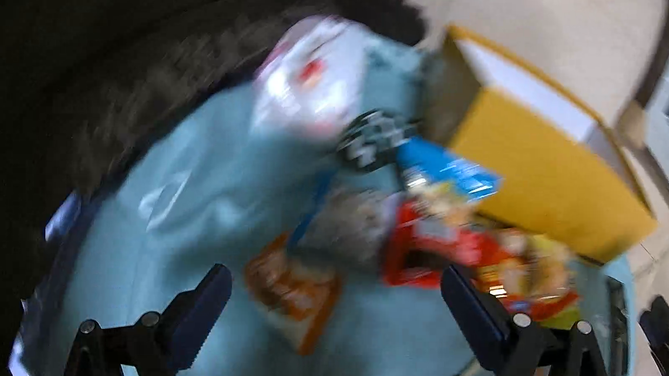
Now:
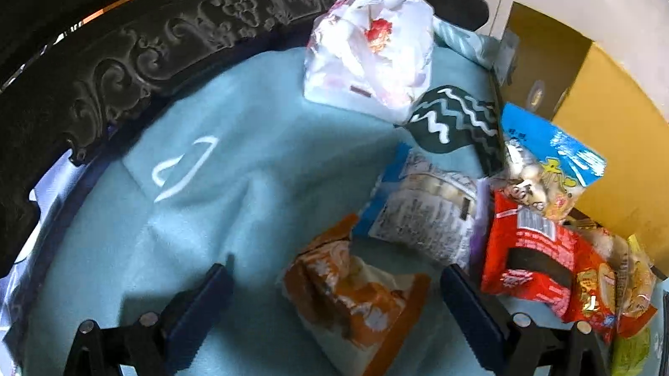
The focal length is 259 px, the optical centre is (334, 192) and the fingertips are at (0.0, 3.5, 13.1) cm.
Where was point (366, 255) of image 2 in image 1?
[298, 258]
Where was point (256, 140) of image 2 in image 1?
[218, 172]
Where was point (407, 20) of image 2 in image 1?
[340, 56]
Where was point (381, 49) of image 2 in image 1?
[314, 87]
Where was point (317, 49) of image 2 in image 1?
[261, 90]
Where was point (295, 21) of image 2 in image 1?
[245, 62]
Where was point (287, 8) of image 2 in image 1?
[238, 50]
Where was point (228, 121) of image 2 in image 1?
[194, 159]
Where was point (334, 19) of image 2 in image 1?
[275, 66]
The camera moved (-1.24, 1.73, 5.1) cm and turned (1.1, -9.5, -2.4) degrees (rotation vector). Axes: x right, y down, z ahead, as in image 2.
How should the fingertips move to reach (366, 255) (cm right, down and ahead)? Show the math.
In image 1: (298, 258)
Lens distortion: too large to triangulate
Depth ≈ 11.7 cm
Right of the camera = (x − centre x) × depth / focal length = (366 − 334) × 11.7 / 259 = 1.4 cm
Down from the camera = (y − centre y) × depth / focal length = (255 − 192) × 11.7 / 259 = 2.8 cm
From the fingertips = (right, down, depth) − fingertips = (1.4, 2.8, 11.7) − (0.0, 3.5, 13.1) = (1.4, -0.7, -1.4) cm
Between the fingers? yes
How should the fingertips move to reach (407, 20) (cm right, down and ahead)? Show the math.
In image 1: (340, 56)
Lens distortion: too large to triangulate
Depth ≈ 20.7 cm
Right of the camera ≈ 7.3 cm
Down from the camera ≈ -17.0 cm
From the fingertips = (right, down, depth) − fingertips = (7.3, -17.0, 20.7) − (0.0, 3.5, 13.1) = (7.3, -20.5, 7.6) cm
Between the fingers? no
